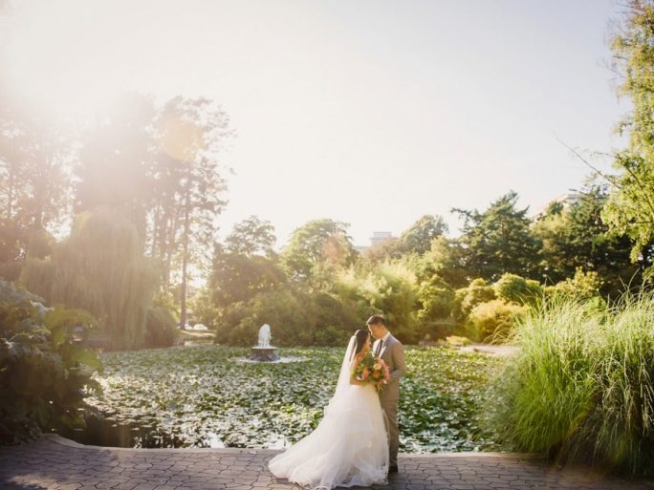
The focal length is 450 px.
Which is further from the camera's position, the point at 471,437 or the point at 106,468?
the point at 471,437

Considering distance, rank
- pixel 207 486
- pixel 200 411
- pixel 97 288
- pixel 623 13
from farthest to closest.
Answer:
pixel 97 288 → pixel 623 13 → pixel 200 411 → pixel 207 486

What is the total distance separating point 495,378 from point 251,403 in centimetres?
492

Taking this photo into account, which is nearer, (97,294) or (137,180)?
(97,294)

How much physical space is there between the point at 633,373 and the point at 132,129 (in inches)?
1416

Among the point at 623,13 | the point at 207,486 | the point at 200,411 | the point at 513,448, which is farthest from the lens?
the point at 623,13

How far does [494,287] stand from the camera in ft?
85.2

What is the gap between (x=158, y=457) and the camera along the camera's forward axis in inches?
218

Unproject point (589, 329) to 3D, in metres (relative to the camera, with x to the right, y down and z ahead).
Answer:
(3.42, 1.10, 5.83)

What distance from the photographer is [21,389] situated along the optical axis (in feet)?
20.7

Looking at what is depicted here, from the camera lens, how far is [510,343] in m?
6.68

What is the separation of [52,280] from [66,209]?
17844mm

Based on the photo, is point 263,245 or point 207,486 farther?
point 263,245

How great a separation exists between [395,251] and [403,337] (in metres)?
30.8

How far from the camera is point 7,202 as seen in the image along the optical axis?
3092 cm

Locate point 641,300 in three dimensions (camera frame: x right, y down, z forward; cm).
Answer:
(445, 79, 633)

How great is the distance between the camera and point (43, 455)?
18.2 ft

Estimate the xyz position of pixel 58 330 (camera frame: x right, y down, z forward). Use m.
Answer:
(-4.22, 1.36, 7.21)

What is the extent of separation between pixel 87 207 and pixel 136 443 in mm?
30838

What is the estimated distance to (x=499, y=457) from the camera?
5592 millimetres

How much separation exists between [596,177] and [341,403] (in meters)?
15.2

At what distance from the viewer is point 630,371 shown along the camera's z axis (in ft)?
17.2

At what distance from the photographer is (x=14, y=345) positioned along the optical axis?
20.2 feet
